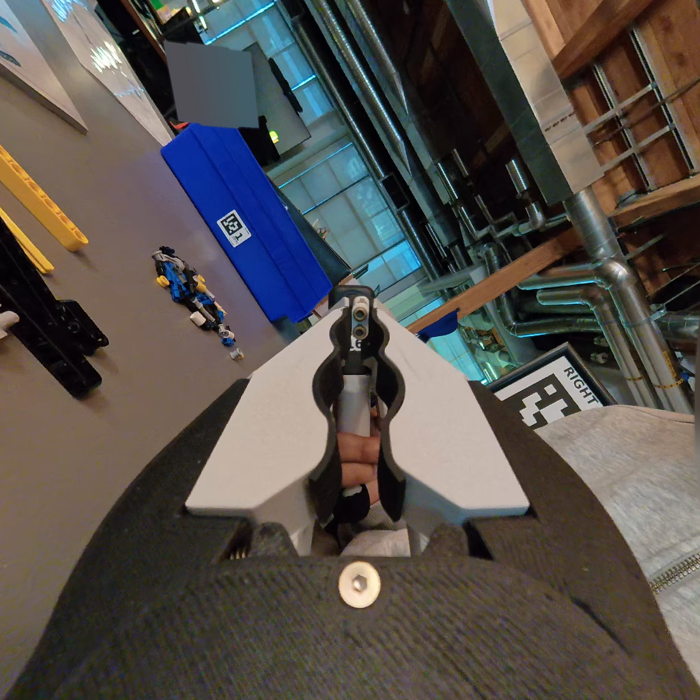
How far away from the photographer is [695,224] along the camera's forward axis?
243.2cm

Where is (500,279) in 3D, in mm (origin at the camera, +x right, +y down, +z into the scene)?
(1338, -632, 2989)

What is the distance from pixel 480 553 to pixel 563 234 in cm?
352.4

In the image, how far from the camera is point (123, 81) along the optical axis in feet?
1.655

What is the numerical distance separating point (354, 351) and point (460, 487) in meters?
0.200

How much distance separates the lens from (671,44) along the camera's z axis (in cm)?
209.5

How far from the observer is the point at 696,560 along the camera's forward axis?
0.599ft

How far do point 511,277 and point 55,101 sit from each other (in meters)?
3.225

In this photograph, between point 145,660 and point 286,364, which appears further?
point 286,364

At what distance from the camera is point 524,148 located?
257.3cm

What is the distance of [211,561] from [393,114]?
5946 mm

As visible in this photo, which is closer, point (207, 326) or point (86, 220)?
point (86, 220)

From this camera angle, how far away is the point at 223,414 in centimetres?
8.5

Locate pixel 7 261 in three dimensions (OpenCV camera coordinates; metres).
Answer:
(-0.118, -0.031, 0.126)

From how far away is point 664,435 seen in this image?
0.269 metres

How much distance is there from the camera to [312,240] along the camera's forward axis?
0.528m

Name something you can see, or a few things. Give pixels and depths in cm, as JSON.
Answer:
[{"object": "grey sleeve", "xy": [668, 517], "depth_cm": 20.8}, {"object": "grey table", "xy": [63, 449], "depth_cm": 11.3}]
